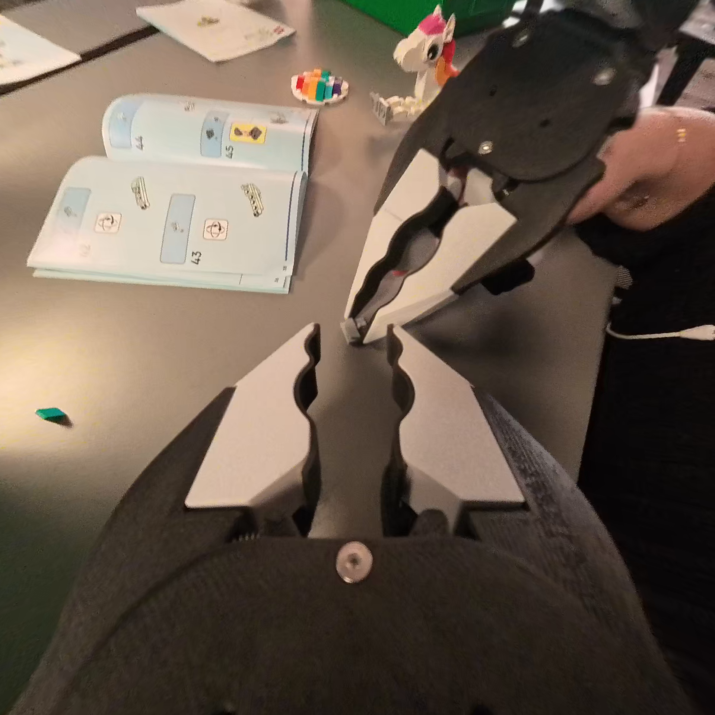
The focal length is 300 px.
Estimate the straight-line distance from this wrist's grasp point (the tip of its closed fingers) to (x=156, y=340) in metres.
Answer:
0.13

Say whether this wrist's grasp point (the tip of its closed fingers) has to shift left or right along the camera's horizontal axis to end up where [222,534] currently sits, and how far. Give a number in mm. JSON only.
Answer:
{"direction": "left", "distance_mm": 26}

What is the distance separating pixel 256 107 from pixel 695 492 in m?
0.42

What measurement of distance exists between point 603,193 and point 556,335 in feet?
0.30

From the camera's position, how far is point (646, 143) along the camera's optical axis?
143mm

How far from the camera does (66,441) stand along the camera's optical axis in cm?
15.8

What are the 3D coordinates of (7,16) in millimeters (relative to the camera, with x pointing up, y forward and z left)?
(421, 370, 432)

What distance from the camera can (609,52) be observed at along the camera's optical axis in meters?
0.11

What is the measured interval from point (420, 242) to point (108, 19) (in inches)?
21.14

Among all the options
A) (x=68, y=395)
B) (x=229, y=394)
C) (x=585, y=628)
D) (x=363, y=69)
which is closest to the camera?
(x=585, y=628)

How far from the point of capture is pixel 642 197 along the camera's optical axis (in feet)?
0.57

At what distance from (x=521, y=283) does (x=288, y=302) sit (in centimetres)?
14.6

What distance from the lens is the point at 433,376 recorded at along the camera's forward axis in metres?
0.10

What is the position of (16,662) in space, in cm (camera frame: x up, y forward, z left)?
(-12.2, 11.9, 13.6)

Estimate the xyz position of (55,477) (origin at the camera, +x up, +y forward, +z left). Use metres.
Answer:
(-0.060, 0.150, 0.151)

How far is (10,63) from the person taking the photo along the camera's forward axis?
0.32 metres

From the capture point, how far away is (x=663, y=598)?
0.11 meters

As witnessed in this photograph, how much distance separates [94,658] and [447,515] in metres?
0.06

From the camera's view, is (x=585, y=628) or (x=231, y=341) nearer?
(x=585, y=628)

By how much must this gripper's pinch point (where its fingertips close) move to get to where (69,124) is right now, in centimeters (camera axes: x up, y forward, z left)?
(20.3, 12.9, 27.0)

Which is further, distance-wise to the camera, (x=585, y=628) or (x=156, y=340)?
(x=156, y=340)

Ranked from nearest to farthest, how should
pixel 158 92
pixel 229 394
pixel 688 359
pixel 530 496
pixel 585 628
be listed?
pixel 585 628, pixel 530 496, pixel 229 394, pixel 688 359, pixel 158 92

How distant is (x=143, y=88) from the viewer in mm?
318

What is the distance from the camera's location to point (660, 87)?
2.467 ft

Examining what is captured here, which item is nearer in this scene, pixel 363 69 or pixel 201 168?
pixel 201 168

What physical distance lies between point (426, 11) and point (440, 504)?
571mm

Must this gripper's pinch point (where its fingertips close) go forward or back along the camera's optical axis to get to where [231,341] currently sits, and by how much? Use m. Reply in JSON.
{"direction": "forward", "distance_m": 0.040}
